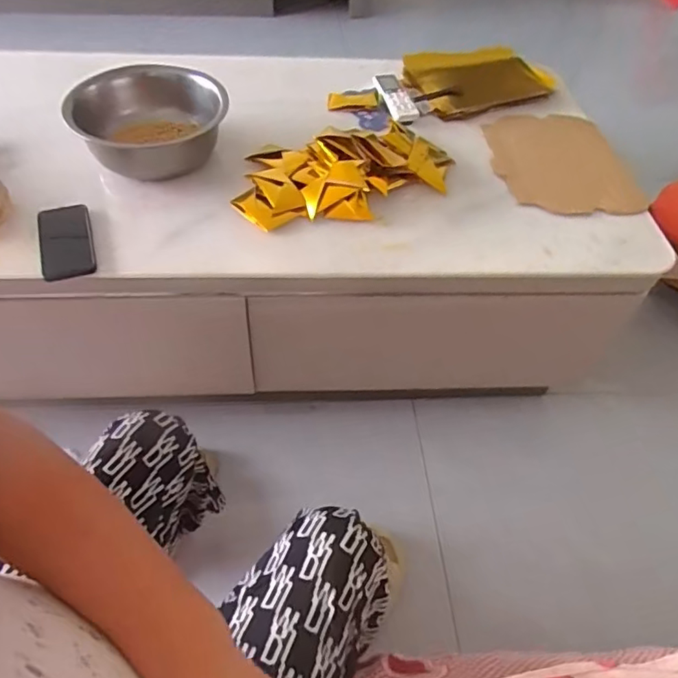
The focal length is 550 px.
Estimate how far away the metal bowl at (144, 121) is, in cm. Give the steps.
Opposite edges: (60, 109), (228, 109)
Real size parallel to the image plane ≈ 30.9 cm
Size in pixels = 228 − 60 = 168 px
Depth = focal length × real size ÷ size in pixels = 550 × 30.9 ÷ 168 = 101.2 cm
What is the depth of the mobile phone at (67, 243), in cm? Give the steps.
Opposite edges: (60, 207), (71, 278)
Real size parallel to the image plane ≈ 11.2 cm
Size in pixels = √((71 − 60)² + (278 − 207)²) = 72 px
Depth = focal length × real size ÷ size in pixels = 550 × 11.2 ÷ 72 = 85.6 cm
